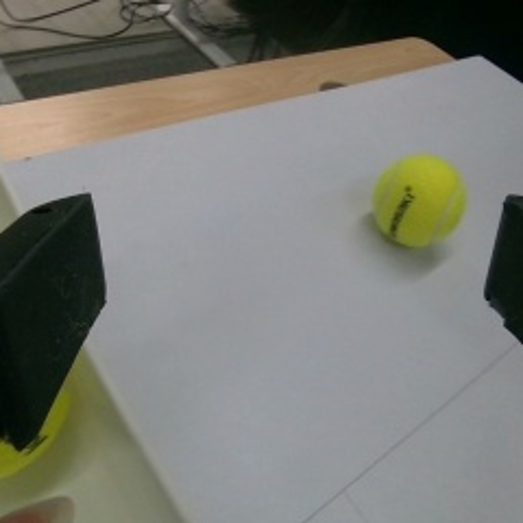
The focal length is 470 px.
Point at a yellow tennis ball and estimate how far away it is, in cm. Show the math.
Pixel: (421, 199)
Edge pixels: (419, 153), (419, 247)
Span in the image = 247 - 153 = 94 px
Actual span ~ 6.6 cm
Depth = focal length * actual span / span in the image = 470 * 6.6 / 94 = 33.0 cm
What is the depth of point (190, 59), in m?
1.900
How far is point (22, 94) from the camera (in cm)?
152.1
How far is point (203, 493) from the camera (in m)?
0.219
